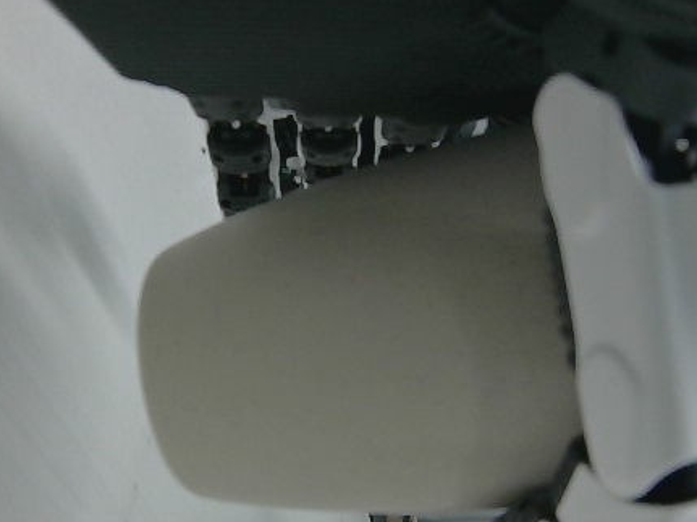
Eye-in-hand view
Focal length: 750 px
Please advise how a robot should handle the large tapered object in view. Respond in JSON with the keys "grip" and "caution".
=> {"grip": "Hold it around its sides with gentle, even pressure.", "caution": "Avoid squeezing hard, as its material and rigidity are not certain."}
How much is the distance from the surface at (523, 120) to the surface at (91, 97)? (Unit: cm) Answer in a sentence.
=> They're about 24.3 centimetres apart.
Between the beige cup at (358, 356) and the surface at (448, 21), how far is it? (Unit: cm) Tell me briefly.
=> approx 4.9 centimetres
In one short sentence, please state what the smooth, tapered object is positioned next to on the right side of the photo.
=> The tapered object is next to a pale, elongated part of the gripper.
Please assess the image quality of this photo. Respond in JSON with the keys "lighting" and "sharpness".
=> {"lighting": "dim and muted", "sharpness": "somewhat soft, with limited fine detail"}
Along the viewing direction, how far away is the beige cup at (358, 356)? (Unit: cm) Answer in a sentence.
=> I'd estimate 10.9 centimetres.
